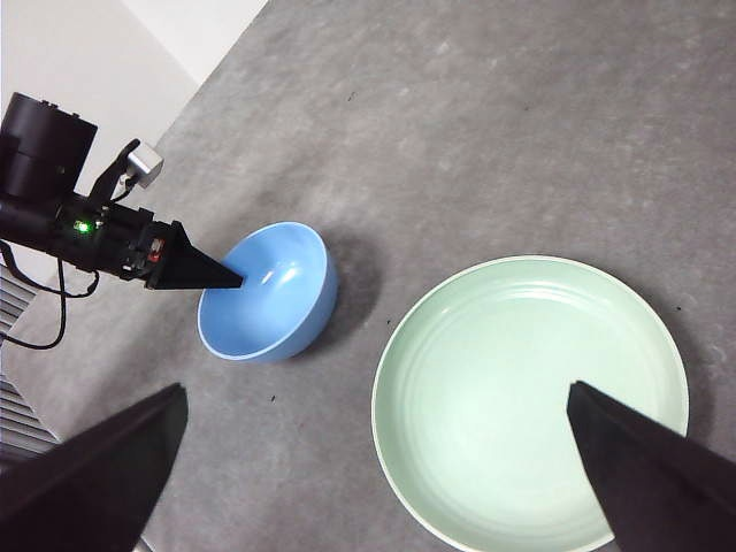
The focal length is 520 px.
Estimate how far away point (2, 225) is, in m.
0.373
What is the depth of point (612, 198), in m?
0.400
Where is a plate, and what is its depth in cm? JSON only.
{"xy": [530, 403], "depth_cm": 34.6}
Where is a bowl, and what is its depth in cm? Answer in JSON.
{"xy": [271, 294], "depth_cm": 50.0}
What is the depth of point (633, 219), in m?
0.384
